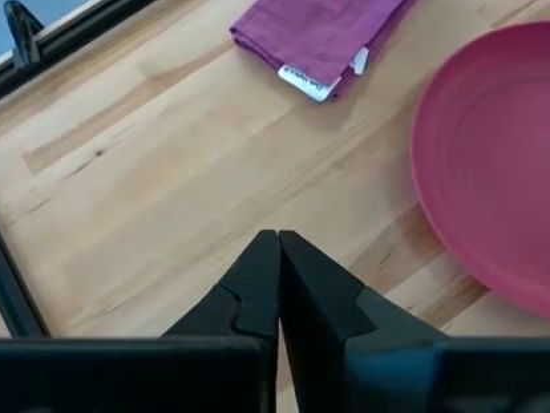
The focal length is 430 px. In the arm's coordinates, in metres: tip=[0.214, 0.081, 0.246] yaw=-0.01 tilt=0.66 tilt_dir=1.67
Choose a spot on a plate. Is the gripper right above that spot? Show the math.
Plate: pixel (538, 154)
Spot straight below the gripper: (285, 294)
Error right in the picture ≈ 0.220 m
Error up in the picture ≈ 0.113 m
Picture right, in the arm's axes = (cos(yaw), sin(yaw)) = (cos(-0.01), sin(-0.01)) = (1.000, -0.010)
Picture up, in the arm's axes = (-sin(yaw), cos(yaw)) = (0.010, 1.000)
Move = error right × picture right + error up × picture up = 0.220 × (1.000, -0.010) + 0.113 × (0.010, 1.000) = (0.221, 0.111) m
Target = tip + move = (0.214, 0.081) + (0.221, 0.111) = (0.435, 0.192) m
Length of the move = √(0.221² + 0.111²) = 0.247 m
Lined up (within 0.02 m)? 0.247 ≥ 0.02, so no
